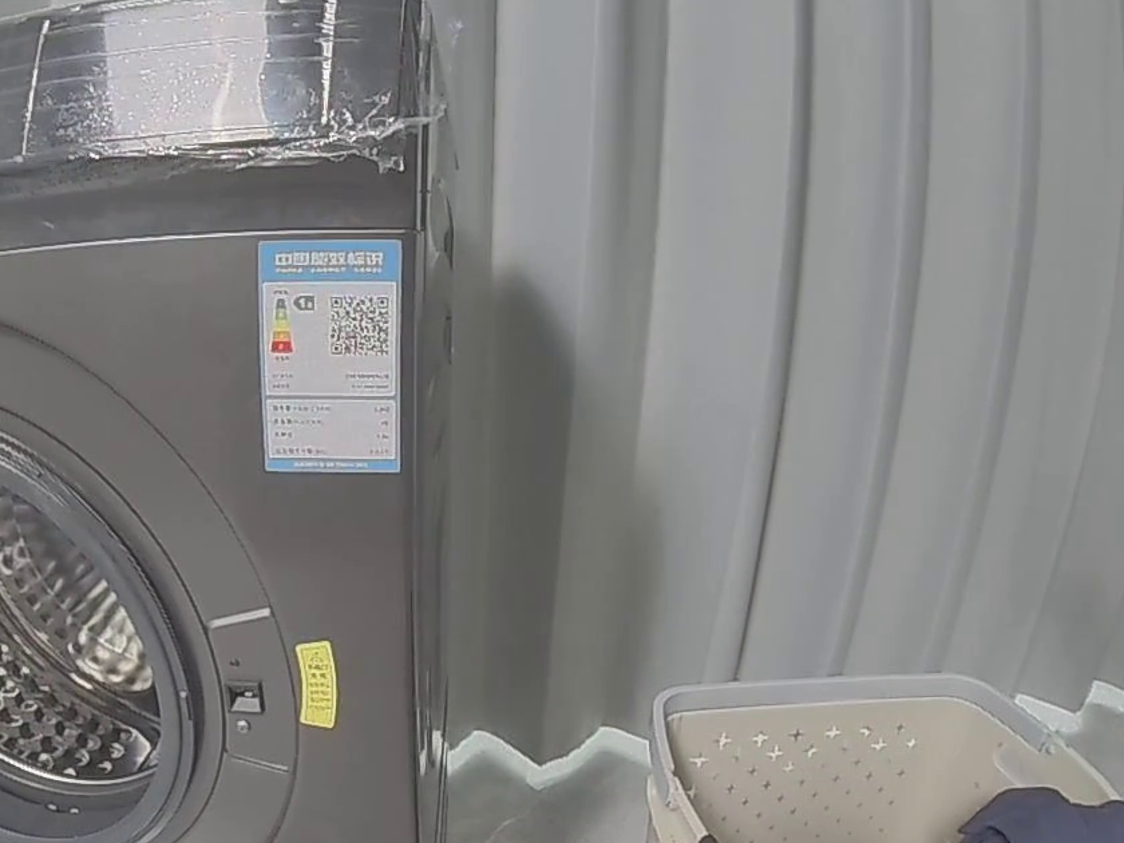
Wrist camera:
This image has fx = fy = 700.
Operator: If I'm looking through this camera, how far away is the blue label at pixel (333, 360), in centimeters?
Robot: ~31.7 cm
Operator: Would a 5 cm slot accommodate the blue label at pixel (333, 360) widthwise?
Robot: no
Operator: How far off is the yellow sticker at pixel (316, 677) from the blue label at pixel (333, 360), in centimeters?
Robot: ~17.2 cm
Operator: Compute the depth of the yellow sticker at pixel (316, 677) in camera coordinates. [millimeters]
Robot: ~372 mm
